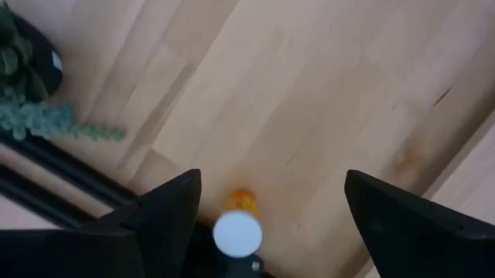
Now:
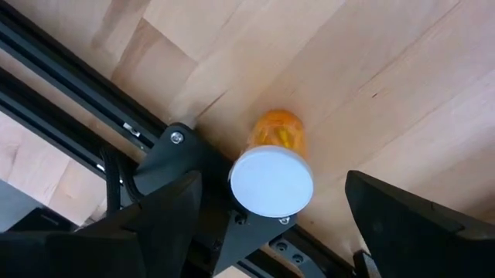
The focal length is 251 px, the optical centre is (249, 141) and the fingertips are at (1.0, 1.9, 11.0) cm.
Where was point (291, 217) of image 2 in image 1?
[259, 263]
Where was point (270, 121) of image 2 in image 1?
[233, 199]
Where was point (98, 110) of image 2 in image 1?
[115, 203]
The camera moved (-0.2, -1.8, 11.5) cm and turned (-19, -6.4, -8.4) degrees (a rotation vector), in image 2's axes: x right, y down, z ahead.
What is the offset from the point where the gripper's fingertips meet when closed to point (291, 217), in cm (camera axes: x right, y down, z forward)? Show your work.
Match in image 1: (259, 263)
Lens distortion: small
With the camera's turn undone = (259, 263) rotated by (19, 6.4, 8.4) degrees = (275, 174)
Shift in y = 174 - 217 = -43 px
Pixels from centre = 174 - 141 = 33 px
Depth = (focal length * move down - pixels from centre * move ahead) / shift = (251 * (-1.8) - 33 * 11.5) / (-43) = (-451.8 - 379.5) / (-43) = -831.3 / (-43) = 19.3 cm
Right of the camera = (x - centre x) * depth / focal length = (291 - 249) * 19.3 / 251 = 3.2 cm
Down from the camera = (y - centre y) * depth / focal length = (217 - 141) * 19.3 / 251 = 5.8 cm
Offset = (right, down, depth) - fingertips = (3.2, 5.8, 19.3) - (1.0, 1.9, 11.0) = (2.2, 3.9, 8.3) cm
Between the fingers? no
